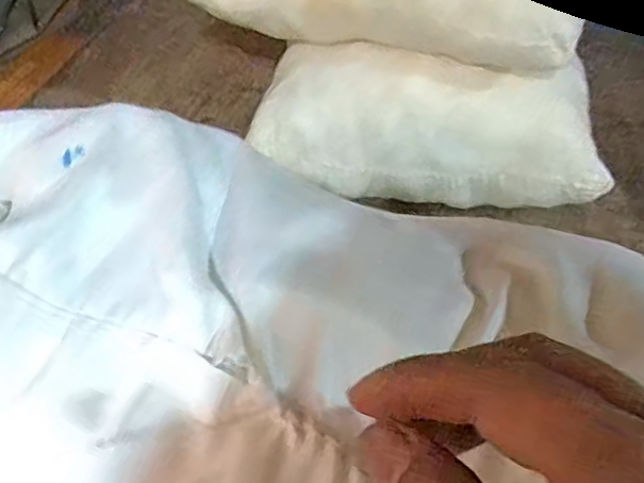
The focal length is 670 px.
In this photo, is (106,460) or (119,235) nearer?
(106,460)

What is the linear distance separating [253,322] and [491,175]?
2.233ft

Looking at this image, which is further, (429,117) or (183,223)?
(429,117)

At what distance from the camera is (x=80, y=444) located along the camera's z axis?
0.237 meters

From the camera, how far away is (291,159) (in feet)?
3.085

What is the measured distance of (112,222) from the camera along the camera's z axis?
11.50 inches

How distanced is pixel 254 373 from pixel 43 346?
80mm

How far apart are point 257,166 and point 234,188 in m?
0.032

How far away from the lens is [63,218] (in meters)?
0.283

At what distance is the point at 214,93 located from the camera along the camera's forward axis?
1263 millimetres

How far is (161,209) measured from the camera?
302mm

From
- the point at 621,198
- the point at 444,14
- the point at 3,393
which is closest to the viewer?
the point at 3,393

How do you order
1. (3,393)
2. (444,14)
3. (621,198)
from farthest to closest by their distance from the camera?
1. (621,198)
2. (444,14)
3. (3,393)

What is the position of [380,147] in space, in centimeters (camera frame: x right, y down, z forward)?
(7.9, -12.7, 90.1)

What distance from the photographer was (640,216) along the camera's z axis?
1001 mm

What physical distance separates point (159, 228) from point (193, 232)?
0.015 meters

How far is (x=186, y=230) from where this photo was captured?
29.6 centimetres

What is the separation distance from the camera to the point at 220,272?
0.929 ft

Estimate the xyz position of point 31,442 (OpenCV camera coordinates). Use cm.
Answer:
(-10.3, 7.1, 23.6)

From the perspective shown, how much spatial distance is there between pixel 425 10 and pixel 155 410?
29.45 inches

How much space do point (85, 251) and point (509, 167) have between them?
705 millimetres

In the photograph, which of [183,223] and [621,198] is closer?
[183,223]

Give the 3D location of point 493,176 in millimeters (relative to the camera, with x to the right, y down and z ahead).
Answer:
(229, -87, 891)
